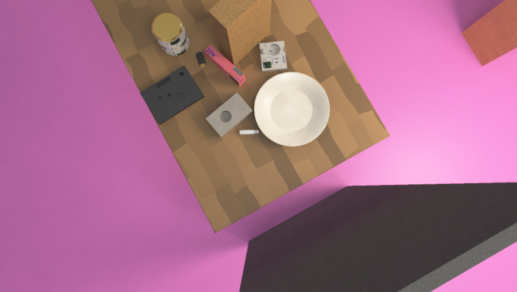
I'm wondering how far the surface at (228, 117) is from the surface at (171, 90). 16.5 cm
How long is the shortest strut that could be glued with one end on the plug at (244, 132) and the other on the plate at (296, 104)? 1.4 cm
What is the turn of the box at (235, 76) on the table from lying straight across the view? 43°
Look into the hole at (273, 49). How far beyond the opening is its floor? 1.0 cm
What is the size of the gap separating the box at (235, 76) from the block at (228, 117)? 2.0 cm
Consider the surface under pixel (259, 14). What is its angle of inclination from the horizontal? 90°
